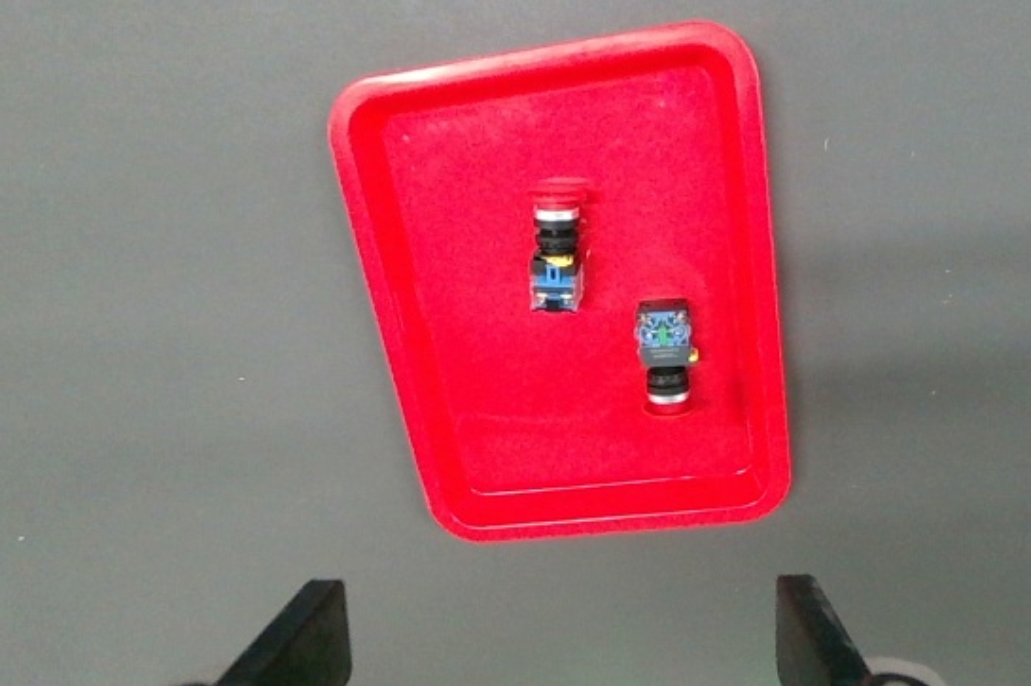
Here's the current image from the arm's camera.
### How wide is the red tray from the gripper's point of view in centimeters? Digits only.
26

